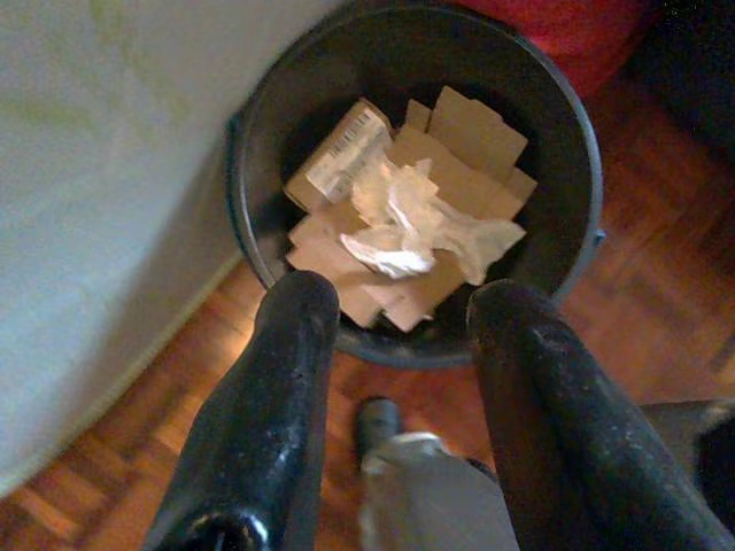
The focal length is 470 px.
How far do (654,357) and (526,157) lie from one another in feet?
1.295

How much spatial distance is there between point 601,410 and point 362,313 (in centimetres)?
40.8

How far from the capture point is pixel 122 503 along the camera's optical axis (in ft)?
1.971

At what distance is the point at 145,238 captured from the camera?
0.388m

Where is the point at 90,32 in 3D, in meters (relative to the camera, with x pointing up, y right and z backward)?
(0.112, -0.130, -0.215)

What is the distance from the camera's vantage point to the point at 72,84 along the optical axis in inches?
8.93

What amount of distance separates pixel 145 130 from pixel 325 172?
0.211m

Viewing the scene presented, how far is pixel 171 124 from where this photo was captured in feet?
1.026

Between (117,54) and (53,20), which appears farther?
(117,54)

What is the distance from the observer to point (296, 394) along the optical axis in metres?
0.062

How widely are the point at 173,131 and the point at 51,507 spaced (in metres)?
0.554

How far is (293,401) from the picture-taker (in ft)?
0.201

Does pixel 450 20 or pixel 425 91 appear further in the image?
pixel 425 91

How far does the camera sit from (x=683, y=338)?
65.7 centimetres

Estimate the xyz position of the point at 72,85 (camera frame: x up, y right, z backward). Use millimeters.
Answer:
(92, -146, -228)

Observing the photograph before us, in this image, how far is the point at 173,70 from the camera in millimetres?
278

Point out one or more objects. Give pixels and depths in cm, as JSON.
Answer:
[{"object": "dark round waste bin", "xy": [258, 127], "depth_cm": 37.7}]

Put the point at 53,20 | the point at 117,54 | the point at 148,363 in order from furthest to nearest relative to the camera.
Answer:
the point at 148,363 → the point at 117,54 → the point at 53,20
